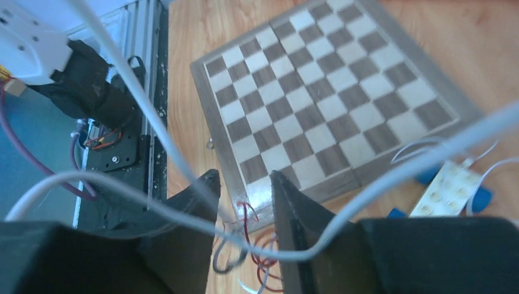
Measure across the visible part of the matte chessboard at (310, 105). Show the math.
Actual span ≈ 28.2 cm
Endpoints: (218, 154), (419, 49)
Apparent span = √((419 − 218)² + (154 − 49)²) = 227 px
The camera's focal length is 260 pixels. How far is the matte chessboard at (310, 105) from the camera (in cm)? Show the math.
Depth = focal length × actual span / apparent span = 260 × 28.2 / 227 = 32.3 cm
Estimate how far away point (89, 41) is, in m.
0.593
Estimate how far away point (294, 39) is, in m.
0.381
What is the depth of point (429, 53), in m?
0.336
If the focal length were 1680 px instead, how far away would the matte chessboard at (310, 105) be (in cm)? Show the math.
Depth = focal length × actual span / apparent span = 1680 × 28.2 / 227 = 208.7 cm
